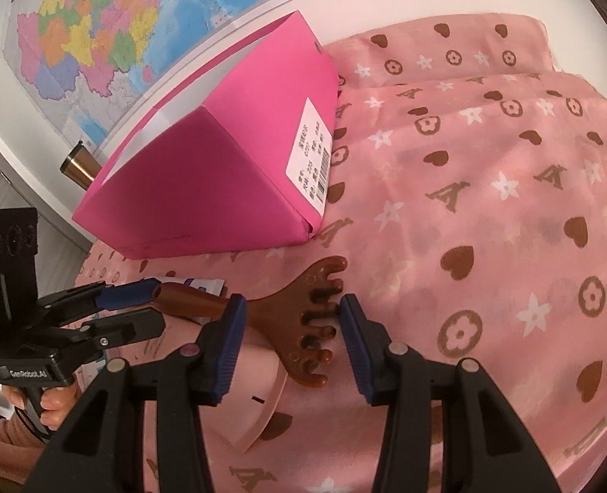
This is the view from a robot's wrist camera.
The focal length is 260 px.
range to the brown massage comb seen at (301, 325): 4.7 in
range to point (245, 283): 6.6 in
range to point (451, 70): 8.1 in
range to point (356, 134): 7.8 in
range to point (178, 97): 12.4 in
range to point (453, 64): 7.8 in
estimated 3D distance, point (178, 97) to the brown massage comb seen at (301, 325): 15.1 in
